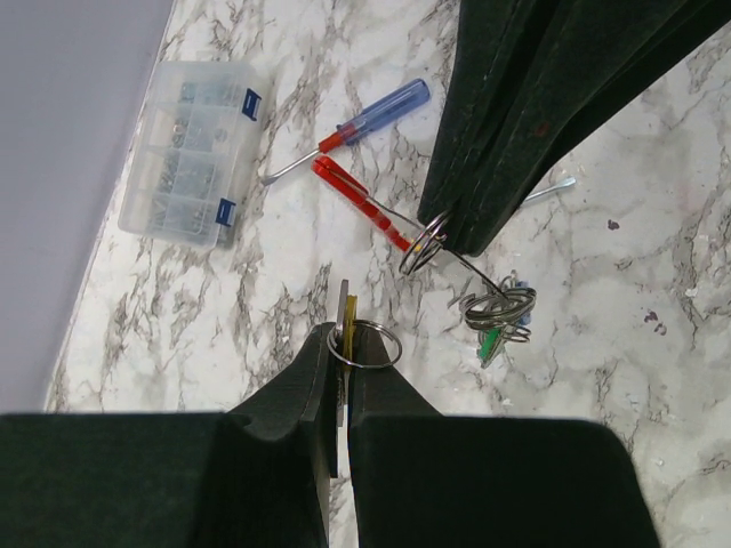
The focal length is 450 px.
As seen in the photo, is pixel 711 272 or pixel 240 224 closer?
pixel 711 272

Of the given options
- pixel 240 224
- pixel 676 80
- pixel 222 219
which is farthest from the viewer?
pixel 240 224

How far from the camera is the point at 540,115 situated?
0.245ft

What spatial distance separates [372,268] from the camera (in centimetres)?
43.7

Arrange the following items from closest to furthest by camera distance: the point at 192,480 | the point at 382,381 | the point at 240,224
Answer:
the point at 192,480 → the point at 382,381 → the point at 240,224

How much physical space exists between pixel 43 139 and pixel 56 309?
0.21 m

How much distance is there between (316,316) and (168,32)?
430 millimetres

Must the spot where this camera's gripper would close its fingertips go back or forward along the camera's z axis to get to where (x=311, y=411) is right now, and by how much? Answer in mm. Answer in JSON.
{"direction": "back", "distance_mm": 71}

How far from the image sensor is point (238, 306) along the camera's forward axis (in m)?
0.49

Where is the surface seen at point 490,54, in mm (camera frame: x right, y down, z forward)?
(20, -37, 73)

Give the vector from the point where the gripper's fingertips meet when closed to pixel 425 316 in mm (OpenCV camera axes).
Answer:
(59, 16, 265)

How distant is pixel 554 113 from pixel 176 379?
0.52m

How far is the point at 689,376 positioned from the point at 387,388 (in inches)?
13.71

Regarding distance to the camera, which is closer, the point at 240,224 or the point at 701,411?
the point at 701,411

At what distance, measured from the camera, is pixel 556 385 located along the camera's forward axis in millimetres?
369

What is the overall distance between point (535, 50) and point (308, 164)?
424mm

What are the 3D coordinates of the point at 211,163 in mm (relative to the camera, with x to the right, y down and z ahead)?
(-169, -124, 479)

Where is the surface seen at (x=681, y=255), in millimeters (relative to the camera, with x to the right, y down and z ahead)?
(245, -19, 348)

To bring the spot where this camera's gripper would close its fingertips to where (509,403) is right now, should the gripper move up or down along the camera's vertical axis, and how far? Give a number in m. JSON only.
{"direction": "down", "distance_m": 0.087}

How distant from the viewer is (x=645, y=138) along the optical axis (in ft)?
1.20

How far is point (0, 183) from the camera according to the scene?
0.47 meters

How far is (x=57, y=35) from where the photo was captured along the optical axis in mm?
477

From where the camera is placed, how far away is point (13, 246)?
1.638ft

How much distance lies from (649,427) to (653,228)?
0.16 m

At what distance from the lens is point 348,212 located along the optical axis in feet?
1.49

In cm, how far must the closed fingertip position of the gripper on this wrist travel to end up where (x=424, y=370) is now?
27.3

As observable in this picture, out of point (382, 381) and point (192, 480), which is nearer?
point (192, 480)
